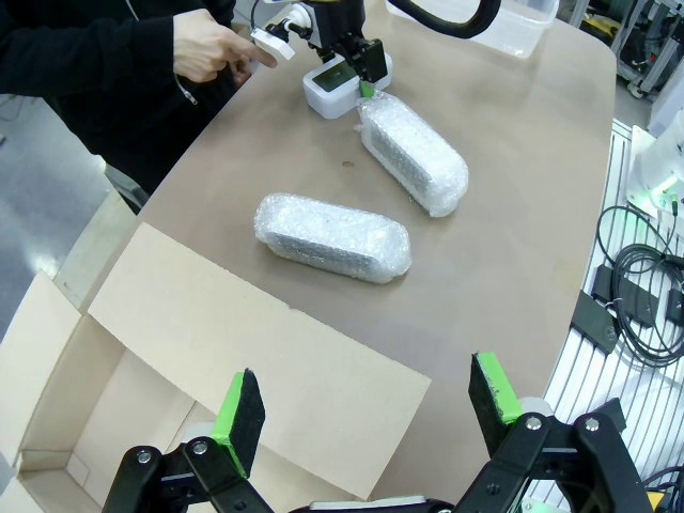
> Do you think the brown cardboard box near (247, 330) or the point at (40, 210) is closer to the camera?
brown cardboard box near (247, 330)
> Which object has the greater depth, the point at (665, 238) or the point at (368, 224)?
point at (665, 238)
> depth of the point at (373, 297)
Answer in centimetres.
46
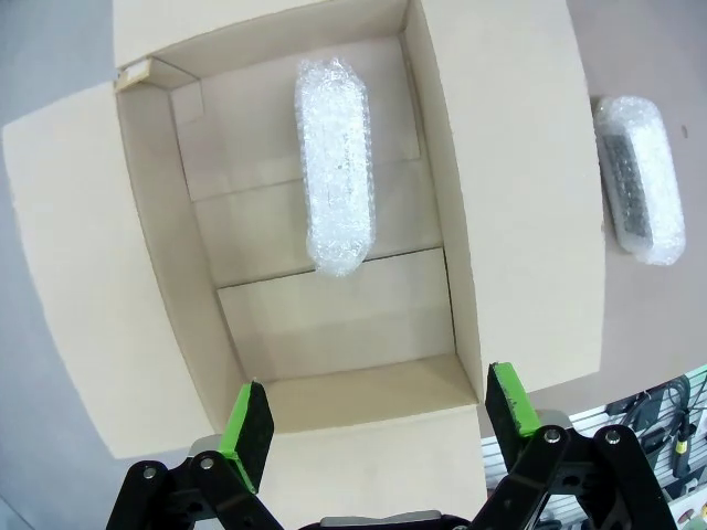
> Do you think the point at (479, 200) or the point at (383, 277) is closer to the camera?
point at (479, 200)
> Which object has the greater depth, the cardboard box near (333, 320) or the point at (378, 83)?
cardboard box near (333, 320)
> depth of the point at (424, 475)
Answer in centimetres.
34
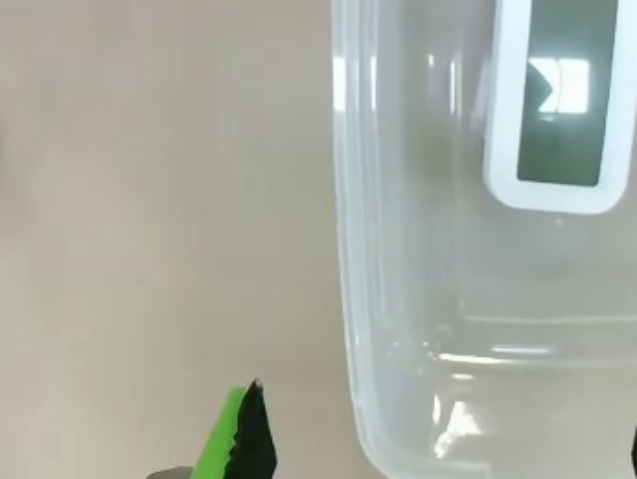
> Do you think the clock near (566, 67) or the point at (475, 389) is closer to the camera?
clock near (566, 67)
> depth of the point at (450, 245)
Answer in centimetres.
37
